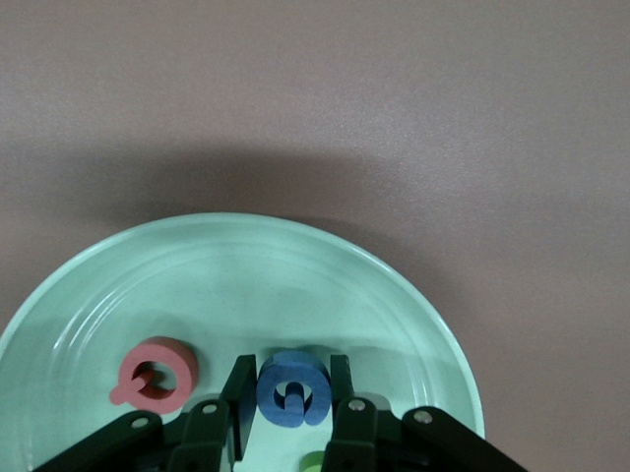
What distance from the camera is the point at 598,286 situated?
0.537 feet

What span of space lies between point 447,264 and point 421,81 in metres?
0.08

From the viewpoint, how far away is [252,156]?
0.507 ft

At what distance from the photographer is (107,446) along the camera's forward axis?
0.10 meters

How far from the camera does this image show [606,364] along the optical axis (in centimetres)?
17.0

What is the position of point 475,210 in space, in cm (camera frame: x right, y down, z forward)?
(6.6, -1.1, 15.8)

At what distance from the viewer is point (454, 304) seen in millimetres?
166

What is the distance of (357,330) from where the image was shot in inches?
6.46

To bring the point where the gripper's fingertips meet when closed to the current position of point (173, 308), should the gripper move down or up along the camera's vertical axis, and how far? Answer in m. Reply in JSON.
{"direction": "up", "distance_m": 0.029}

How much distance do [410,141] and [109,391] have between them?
0.17 m

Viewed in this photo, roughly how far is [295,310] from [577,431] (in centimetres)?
14.4

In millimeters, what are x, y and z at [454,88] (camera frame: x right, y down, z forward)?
(54, -59, 149)

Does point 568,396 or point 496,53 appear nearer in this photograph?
point 496,53

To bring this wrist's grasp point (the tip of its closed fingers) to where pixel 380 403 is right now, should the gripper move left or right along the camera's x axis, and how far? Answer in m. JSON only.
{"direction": "right", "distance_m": 0.033}

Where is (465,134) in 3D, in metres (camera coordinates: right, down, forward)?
(0.060, -0.042, 0.153)

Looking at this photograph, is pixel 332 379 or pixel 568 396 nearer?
pixel 332 379

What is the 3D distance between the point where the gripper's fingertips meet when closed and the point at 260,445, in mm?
42

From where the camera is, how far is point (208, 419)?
111 millimetres

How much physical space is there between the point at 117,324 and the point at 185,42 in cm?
12.0

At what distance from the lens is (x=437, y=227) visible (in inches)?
6.29

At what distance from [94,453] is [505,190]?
0.542 ft

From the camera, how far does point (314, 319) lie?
164mm

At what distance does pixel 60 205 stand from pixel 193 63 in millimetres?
81

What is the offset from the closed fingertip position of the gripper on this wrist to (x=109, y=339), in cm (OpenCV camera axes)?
(-7.9, -1.5, 0.1)
